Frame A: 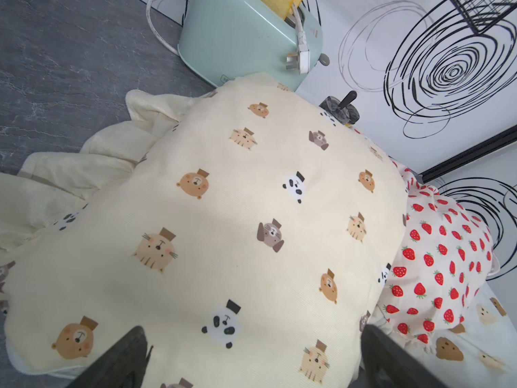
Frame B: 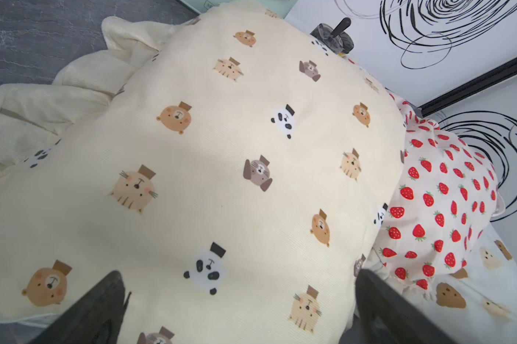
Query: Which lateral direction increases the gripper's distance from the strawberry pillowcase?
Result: left
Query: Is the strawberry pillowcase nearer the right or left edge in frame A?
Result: right
